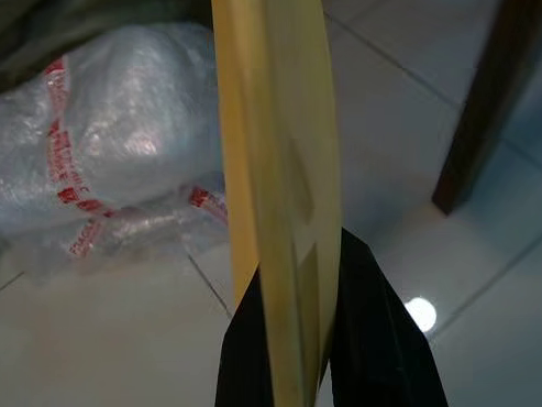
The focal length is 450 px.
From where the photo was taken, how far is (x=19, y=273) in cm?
88.9

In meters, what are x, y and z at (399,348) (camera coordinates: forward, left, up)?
(0.069, -0.020, -0.022)

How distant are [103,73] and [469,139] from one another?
0.499 metres

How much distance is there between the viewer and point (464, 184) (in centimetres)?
64.3

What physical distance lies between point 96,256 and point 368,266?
2.646 feet

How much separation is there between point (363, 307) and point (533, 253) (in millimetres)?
732

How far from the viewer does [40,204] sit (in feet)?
2.144

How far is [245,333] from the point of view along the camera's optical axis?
71 millimetres

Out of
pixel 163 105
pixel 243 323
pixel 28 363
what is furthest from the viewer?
pixel 28 363

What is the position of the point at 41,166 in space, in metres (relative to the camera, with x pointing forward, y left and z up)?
(0.645, 0.338, 0.054)

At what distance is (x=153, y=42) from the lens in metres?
0.623

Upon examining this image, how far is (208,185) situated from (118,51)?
242mm

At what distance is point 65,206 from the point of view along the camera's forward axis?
65.3 centimetres

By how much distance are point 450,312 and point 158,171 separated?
48.1cm

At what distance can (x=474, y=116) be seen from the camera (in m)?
0.515

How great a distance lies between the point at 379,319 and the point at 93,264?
33.55 inches

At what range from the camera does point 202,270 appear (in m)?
0.789

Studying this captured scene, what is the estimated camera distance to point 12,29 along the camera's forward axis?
0.637 metres

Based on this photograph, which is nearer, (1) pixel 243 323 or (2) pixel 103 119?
(1) pixel 243 323

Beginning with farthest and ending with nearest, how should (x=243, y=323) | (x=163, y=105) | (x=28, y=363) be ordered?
(x=28, y=363) > (x=163, y=105) > (x=243, y=323)

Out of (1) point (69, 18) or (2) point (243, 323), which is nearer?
(2) point (243, 323)

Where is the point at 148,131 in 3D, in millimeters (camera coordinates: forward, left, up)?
(601, 167, 98)

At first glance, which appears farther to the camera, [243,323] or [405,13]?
[405,13]
